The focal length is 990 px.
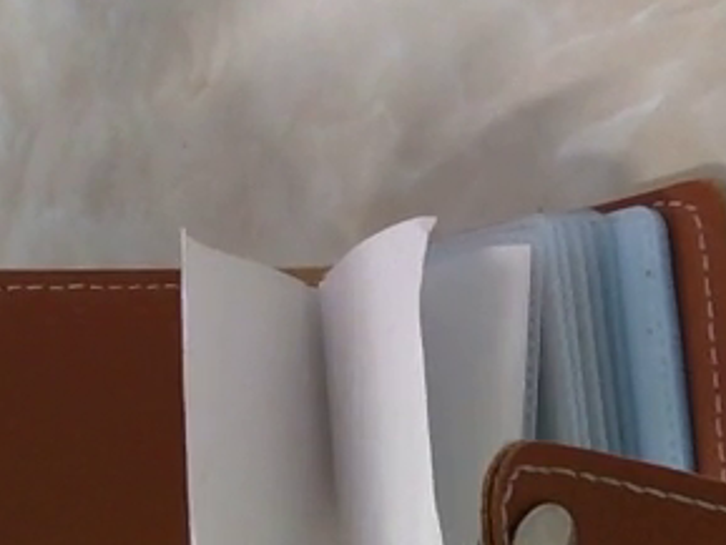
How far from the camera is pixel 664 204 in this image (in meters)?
0.124

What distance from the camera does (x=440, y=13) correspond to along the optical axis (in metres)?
0.169

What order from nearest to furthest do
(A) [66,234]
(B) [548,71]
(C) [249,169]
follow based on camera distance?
(B) [548,71], (C) [249,169], (A) [66,234]

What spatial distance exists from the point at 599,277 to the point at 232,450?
0.051 m

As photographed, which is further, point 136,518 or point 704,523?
point 136,518

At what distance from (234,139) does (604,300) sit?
0.424ft

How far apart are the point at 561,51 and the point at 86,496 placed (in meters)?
0.095

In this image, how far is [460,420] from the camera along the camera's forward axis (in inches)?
4.69

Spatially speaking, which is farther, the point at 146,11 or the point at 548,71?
the point at 146,11

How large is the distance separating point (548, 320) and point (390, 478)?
0.089ft

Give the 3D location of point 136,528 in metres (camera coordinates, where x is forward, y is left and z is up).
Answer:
(0.149, 0.032, -0.037)

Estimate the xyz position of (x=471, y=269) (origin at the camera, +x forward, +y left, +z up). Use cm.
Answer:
(12.2, -1.4, 0.0)

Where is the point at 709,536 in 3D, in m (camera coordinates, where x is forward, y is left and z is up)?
(0.099, -0.036, -0.027)

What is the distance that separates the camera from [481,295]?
0.121 metres

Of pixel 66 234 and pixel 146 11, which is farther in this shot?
pixel 66 234

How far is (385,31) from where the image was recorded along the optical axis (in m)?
0.183

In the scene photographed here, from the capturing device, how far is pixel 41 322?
153 mm

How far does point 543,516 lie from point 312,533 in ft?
0.144

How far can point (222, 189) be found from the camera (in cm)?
23.6

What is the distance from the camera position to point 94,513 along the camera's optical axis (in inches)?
5.89

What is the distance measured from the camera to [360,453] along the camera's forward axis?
0.128 meters

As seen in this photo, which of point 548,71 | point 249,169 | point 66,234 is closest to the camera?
point 548,71

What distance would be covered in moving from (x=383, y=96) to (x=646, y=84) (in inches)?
2.47
